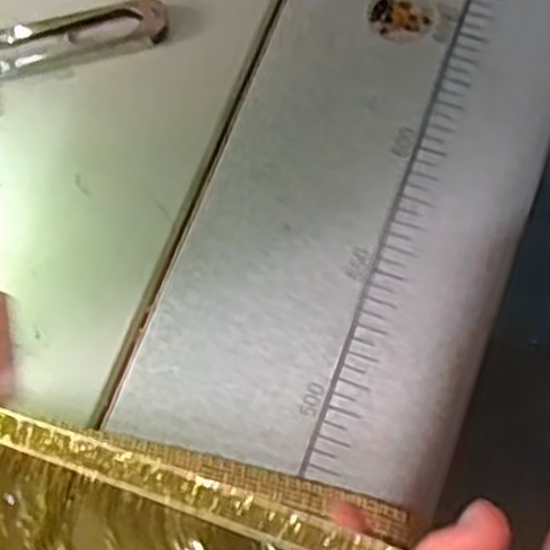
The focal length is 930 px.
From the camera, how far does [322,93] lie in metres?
0.345

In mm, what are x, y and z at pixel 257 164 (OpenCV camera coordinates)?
(-6, -39, 335)

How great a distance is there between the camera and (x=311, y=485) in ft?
0.957

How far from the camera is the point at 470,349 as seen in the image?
1.049 ft

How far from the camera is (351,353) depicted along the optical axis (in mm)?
310

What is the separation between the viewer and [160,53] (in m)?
0.353

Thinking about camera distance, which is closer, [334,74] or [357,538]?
[357,538]

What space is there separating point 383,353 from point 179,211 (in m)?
0.087

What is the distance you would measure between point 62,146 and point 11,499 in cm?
12.8

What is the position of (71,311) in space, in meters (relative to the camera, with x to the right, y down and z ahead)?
(-0.069, 0.012, 0.313)

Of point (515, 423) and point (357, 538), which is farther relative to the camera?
point (515, 423)

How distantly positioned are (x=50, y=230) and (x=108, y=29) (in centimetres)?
8.2

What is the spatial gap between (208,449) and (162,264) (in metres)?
0.068

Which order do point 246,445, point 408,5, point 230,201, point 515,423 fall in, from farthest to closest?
point 515,423, point 408,5, point 230,201, point 246,445

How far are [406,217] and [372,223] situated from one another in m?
0.012

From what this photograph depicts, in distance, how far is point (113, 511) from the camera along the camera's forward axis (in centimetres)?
28.0

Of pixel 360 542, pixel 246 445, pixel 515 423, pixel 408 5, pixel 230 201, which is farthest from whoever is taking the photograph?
pixel 515 423

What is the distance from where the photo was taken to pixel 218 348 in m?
0.308

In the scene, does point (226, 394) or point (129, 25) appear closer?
point (226, 394)

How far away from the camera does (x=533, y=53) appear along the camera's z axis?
1.184ft

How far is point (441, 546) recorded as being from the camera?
24.0 cm

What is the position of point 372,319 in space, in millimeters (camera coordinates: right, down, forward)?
(32, 15, 314)

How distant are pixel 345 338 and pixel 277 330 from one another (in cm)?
2.3
